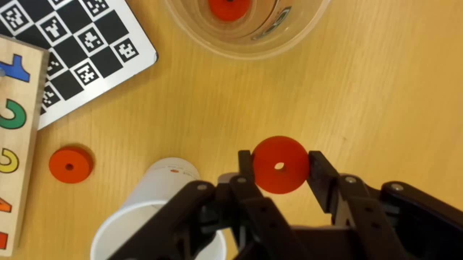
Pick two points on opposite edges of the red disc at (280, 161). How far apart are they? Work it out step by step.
Physical size ~ 3.7 cm
Endpoints: (277, 136), (284, 193)
Size in the image = sqrt((284 - 277)**2 + (193 - 136)**2) = 57 px
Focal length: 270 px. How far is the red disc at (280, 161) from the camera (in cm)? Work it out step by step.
Depth = focal length * physical size / size in the image = 270 * 3.7 / 57 = 17.5 cm
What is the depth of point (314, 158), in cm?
15.6
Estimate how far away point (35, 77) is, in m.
0.209
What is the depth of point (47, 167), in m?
0.258
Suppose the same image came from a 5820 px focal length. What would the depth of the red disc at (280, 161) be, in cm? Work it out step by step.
Depth = focal length * physical size / size in the image = 5820 * 3.7 / 57 = 377.8 cm
